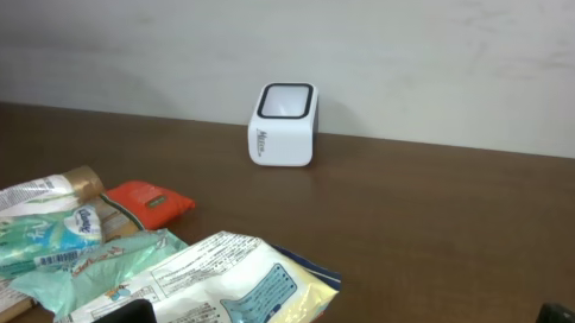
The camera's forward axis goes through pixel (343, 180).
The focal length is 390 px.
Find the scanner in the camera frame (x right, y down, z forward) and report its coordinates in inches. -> [-3.2, -3.1, 20.9]
